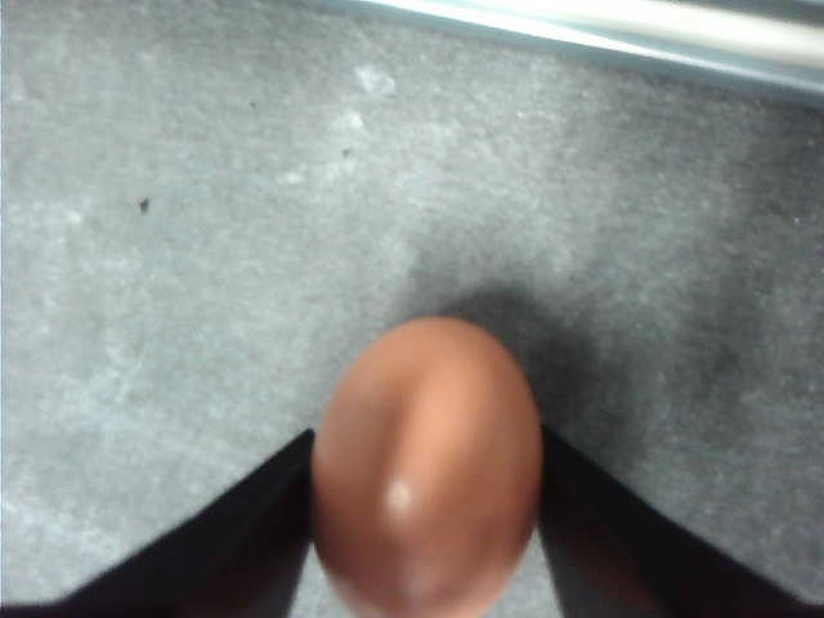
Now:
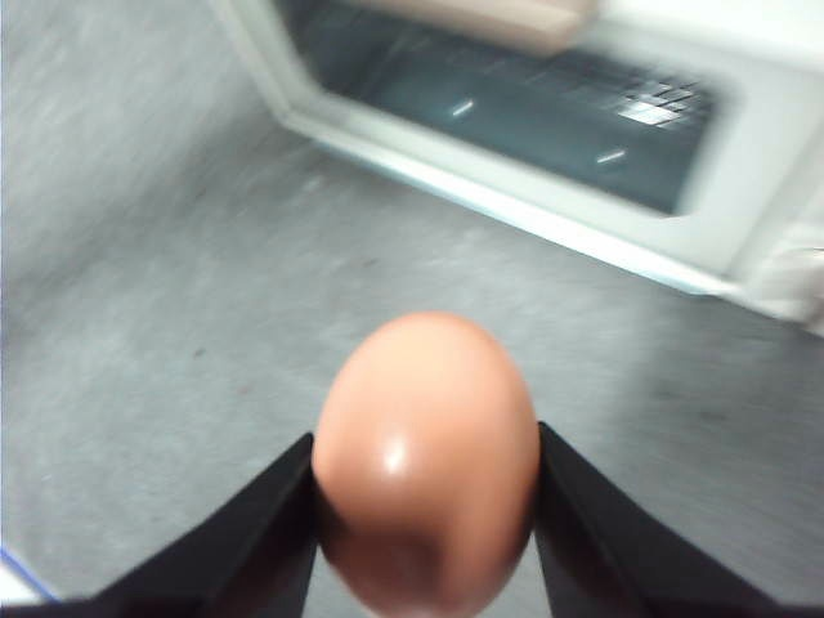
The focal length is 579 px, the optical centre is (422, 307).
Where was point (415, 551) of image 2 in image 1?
moved
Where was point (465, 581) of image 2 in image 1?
moved
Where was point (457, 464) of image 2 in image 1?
moved
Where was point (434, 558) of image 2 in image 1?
moved
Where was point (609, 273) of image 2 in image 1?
[775, 114]
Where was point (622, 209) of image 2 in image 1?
out of view
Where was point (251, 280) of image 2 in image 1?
out of view
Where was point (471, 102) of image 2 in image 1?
out of view
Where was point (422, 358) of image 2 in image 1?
moved
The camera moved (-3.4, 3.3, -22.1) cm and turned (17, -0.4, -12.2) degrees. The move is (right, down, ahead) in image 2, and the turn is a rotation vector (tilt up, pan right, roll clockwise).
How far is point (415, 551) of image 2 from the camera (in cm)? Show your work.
Same point in image 1: it moved, so can't triangulate
Depth: about 9.1 cm
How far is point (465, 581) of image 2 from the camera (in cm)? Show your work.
Same point in image 1: it moved, so can't triangulate
Depth: about 9.3 cm
